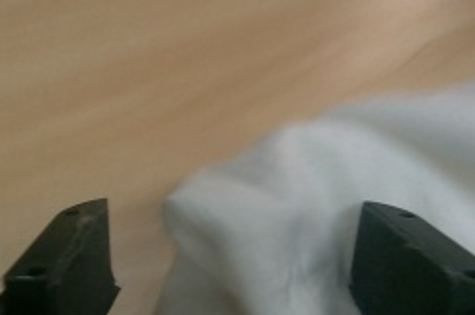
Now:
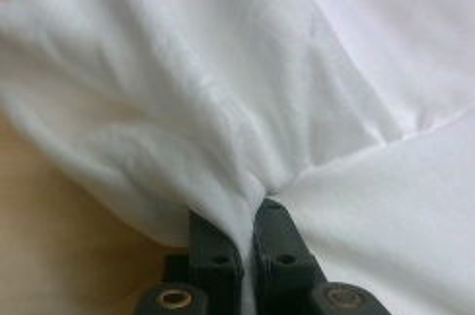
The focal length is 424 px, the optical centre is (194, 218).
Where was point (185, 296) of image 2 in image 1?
on the gripper
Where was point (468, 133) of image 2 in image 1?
out of view
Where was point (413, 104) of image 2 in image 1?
out of view
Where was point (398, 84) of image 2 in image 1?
out of view
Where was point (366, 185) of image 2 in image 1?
out of view
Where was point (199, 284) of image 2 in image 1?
on the gripper
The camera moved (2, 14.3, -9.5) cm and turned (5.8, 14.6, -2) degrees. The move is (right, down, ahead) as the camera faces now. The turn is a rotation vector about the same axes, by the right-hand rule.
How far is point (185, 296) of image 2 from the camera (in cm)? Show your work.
Same point in image 1: it moves with the camera, so can't triangulate
Estimated depth ≈ 7.6 cm
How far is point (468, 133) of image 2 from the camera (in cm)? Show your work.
Same point in image 1: out of view, so can't triangulate
Estimated depth ≈ 24.7 cm
